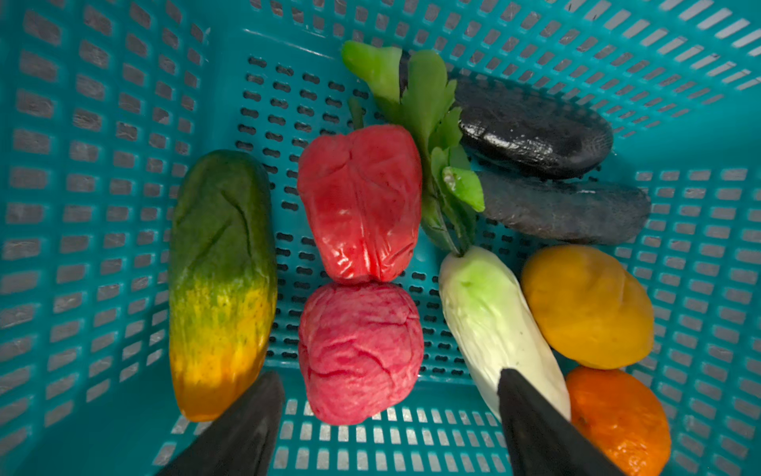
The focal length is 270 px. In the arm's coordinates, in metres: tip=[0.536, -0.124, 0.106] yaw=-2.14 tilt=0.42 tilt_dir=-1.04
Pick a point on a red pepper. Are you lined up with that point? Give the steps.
Red pepper: at (360, 174)
Going straight down, the gripper lands at: (371, 351)
Gap right in the picture ≈ -0.004 m
Gap up in the picture ≈ 0.072 m
Picture right, in the arm's axes = (cos(yaw), sin(yaw)) = (cos(-2.14), sin(-2.14)) = (-0.539, -0.842)
Picture up, in the arm's axes = (-sin(yaw), cos(yaw)) = (0.842, -0.539)
Move = gap right · picture right + gap up · picture up = -0.004 · (-0.539, -0.842) + 0.072 · (0.842, -0.539) = (0.063, -0.035) m
Target = tip + move = (0.536, -0.124) + (0.063, -0.035) = (0.599, -0.159) m
Distance to move = √(0.063² + (-0.035)²) = 0.072 m
Lined up (within 0.02 m)? 0.072 ≥ 0.02, so no
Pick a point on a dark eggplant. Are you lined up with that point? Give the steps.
Dark eggplant: at (577, 212)
Going straight down, the gripper lands at: (371, 351)
Gap right in the picture ≈ 0.120 m
Gap up in the picture ≈ 0.058 m
Picture right, in the arm's axes = (cos(yaw), sin(yaw)) = (cos(-2.14), sin(-2.14)) = (-0.539, -0.842)
Picture up, in the arm's axes = (-sin(yaw), cos(yaw)) = (0.842, -0.539)
Move = gap right · picture right + gap up · picture up = 0.120 · (-0.539, -0.842) + 0.058 · (0.842, -0.539) = (-0.016, -0.132) m
Target = tip + move = (0.536, -0.124) + (-0.016, -0.132) = (0.520, -0.256) m
Distance to move = √((-0.016)² + (-0.132)²) = 0.133 m
Lined up (within 0.02 m)? 0.133 ≥ 0.02, so no
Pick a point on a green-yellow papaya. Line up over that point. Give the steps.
Green-yellow papaya: at (223, 280)
Going straight down, the gripper lands at: (371, 351)
Gap right in the picture ≈ -0.065 m
Gap up in the picture ≈ 0.029 m
Picture right, in the arm's axes = (cos(yaw), sin(yaw)) = (cos(-2.14), sin(-2.14)) = (-0.539, -0.842)
Picture up, in the arm's axes = (-sin(yaw), cos(yaw)) = (0.842, -0.539)
Move = gap right · picture right + gap up · picture up = -0.065 · (-0.539, -0.842) + 0.029 · (0.842, -0.539) = (0.059, 0.039) m
Target = tip + move = (0.536, -0.124) + (0.059, 0.039) = (0.595, -0.085) m
Distance to move = √(0.059² + 0.039²) = 0.071 m
Lined up before the move (within 0.02 m)? 0.071 ≥ 0.02, so no
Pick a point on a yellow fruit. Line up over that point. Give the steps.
Yellow fruit: at (587, 301)
Going straight down, the gripper lands at: (371, 351)
Gap right in the picture ≈ 0.119 m
Gap up in the picture ≈ 0.012 m
Picture right, in the arm's axes = (cos(yaw), sin(yaw)) = (cos(-2.14), sin(-2.14)) = (-0.539, -0.842)
Picture up, in the arm's axes = (-sin(yaw), cos(yaw)) = (0.842, -0.539)
Move = gap right · picture right + gap up · picture up = 0.119 · (-0.539, -0.842) + 0.012 · (0.842, -0.539) = (-0.054, -0.107) m
Target = tip + move = (0.536, -0.124) + (-0.054, -0.107) = (0.482, -0.231) m
Distance to move = √((-0.054)² + (-0.107)²) = 0.120 m
Lined up before the move (within 0.02 m)? 0.120 ≥ 0.02, so no
